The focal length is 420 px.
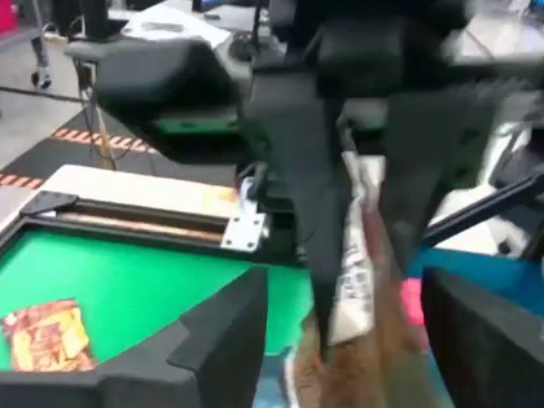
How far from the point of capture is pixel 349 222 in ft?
0.386

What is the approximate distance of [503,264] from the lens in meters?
0.561

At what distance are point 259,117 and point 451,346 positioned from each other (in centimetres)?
8.0

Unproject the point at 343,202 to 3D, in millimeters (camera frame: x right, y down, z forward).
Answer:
(21, 0, 120)

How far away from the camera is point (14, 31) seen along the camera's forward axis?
284.8 centimetres

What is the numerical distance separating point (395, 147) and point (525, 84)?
1.77 inches

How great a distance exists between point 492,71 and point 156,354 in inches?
4.56

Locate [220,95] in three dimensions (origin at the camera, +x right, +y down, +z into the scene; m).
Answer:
(-0.018, -0.039, 0.155)

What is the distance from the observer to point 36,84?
311.2 centimetres

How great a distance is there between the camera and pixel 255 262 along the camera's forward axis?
0.613m

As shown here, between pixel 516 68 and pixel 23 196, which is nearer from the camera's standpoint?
pixel 516 68

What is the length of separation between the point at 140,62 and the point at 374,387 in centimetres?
12.0

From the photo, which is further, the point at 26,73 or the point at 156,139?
the point at 26,73

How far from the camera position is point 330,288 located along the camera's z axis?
112 mm

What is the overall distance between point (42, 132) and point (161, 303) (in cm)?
246.4

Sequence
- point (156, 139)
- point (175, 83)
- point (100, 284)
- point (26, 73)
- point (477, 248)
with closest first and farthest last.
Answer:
point (175, 83), point (156, 139), point (100, 284), point (477, 248), point (26, 73)

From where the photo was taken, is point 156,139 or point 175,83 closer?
point 175,83

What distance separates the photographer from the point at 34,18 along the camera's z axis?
2960mm

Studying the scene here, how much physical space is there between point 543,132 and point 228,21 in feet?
3.649

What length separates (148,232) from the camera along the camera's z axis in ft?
2.067

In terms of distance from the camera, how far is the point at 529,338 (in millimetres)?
63

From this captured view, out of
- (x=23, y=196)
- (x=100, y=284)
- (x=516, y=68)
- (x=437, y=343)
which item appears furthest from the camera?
(x=23, y=196)

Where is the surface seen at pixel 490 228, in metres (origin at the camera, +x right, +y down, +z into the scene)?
(0.388, 0.044, 0.712)
